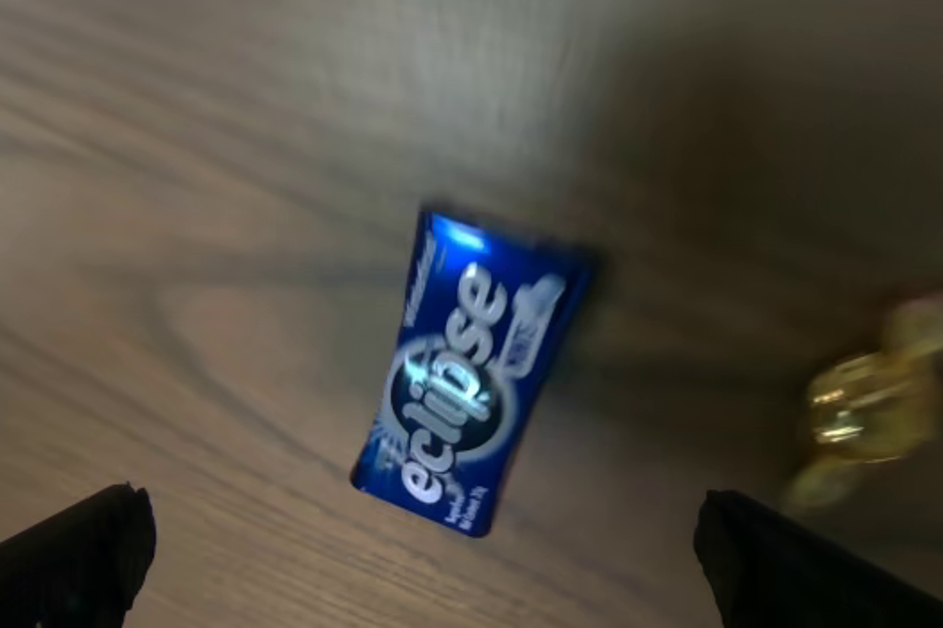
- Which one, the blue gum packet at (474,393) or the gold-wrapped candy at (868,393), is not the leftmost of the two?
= the gold-wrapped candy
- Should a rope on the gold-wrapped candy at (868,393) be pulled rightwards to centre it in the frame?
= no
